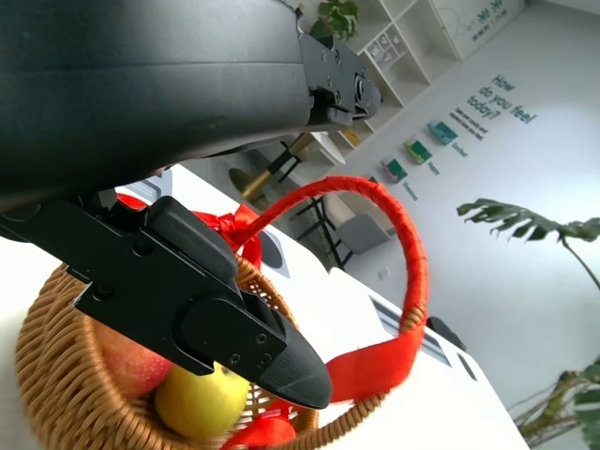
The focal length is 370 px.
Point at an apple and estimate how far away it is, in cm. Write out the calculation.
Pixel: (199, 407)
Edge pixels: (166, 380), (236, 420)
Apparent size = sqrt((236 - 166)^2 + (420 - 380)^2) = 81 px
Actual size: about 5.0 cm
Depth = focal length * actual size / apparent size = 370 * 5.0 / 81 = 22.8 cm
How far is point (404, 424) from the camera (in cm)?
55.7
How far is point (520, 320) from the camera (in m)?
2.217
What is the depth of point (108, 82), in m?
0.055
